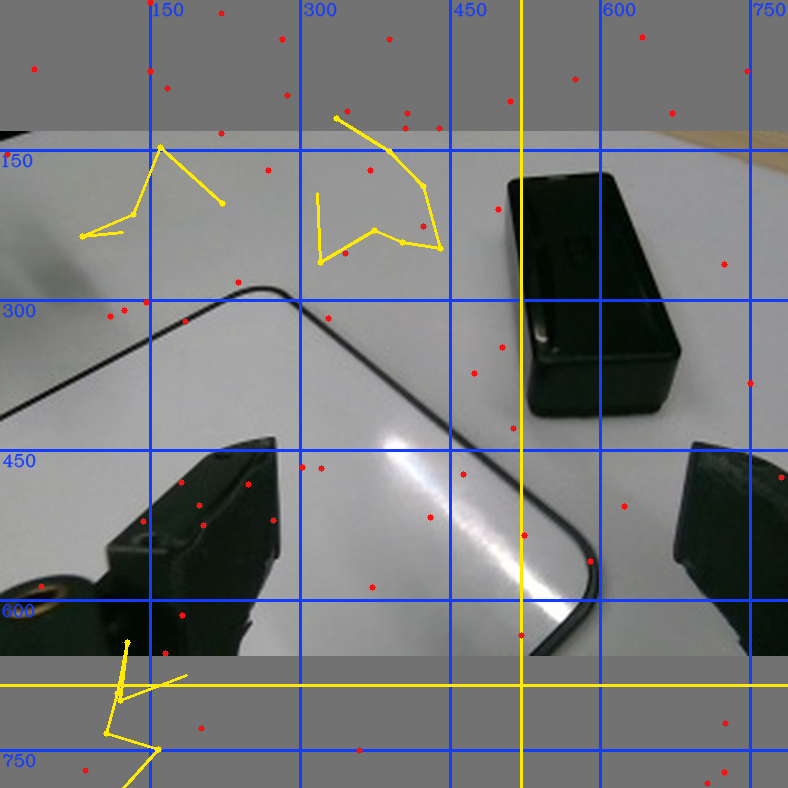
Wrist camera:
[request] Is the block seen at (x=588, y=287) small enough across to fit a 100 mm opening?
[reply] Yes.
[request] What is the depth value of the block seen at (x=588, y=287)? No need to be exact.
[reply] Roughly 200 mm.
